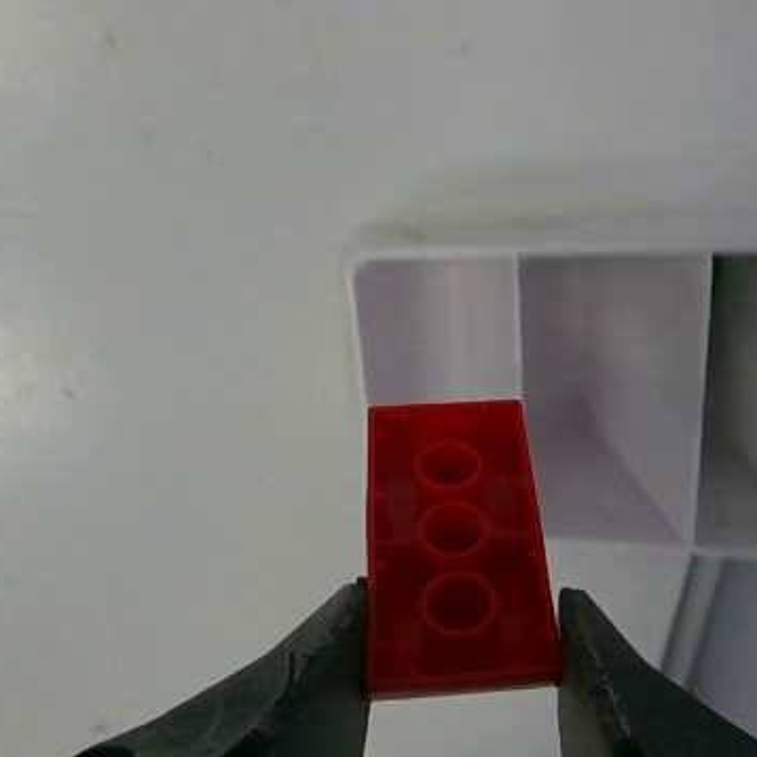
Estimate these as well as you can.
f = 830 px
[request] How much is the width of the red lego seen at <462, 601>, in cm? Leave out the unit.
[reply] 3.2
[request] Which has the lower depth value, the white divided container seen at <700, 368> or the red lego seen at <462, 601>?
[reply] red lego
